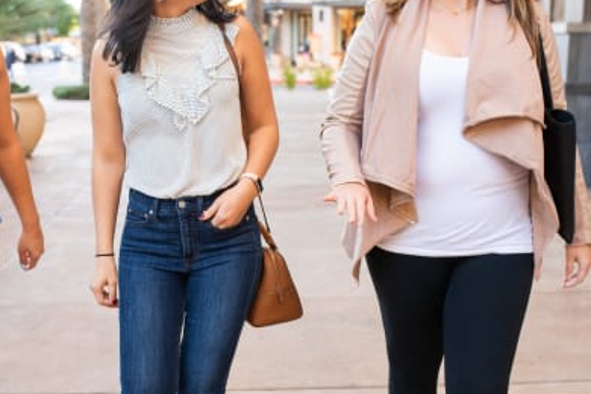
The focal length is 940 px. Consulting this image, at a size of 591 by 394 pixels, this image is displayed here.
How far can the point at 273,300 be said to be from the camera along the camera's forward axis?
2.71 meters

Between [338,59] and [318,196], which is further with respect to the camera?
[338,59]

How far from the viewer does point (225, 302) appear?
2588 millimetres

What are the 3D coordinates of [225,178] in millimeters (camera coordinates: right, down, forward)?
(-195, -52, 2599)

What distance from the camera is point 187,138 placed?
257 cm

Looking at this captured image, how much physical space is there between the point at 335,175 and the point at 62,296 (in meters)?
3.59

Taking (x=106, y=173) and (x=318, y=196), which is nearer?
(x=106, y=173)

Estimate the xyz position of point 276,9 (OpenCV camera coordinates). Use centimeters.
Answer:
(-105, -1022, 5192)

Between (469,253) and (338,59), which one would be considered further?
(338,59)

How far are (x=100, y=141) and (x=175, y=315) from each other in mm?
546

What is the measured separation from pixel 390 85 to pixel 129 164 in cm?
77

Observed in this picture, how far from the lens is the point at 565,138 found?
2.44m

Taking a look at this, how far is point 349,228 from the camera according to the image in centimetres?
263

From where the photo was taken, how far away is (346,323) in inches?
199

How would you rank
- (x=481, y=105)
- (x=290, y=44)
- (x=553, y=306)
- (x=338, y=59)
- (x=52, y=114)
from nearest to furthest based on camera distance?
1. (x=481, y=105)
2. (x=553, y=306)
3. (x=52, y=114)
4. (x=338, y=59)
5. (x=290, y=44)

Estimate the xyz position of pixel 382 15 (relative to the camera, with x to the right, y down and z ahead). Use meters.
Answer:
(0.23, -0.48, 2.52)

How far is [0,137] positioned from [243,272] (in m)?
0.81

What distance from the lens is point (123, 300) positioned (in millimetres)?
2608

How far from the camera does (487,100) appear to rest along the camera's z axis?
2.34m

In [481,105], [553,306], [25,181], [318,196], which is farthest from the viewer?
[318,196]

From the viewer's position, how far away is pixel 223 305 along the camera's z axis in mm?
2587

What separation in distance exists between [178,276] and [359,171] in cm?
59

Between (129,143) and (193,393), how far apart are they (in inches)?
28.7
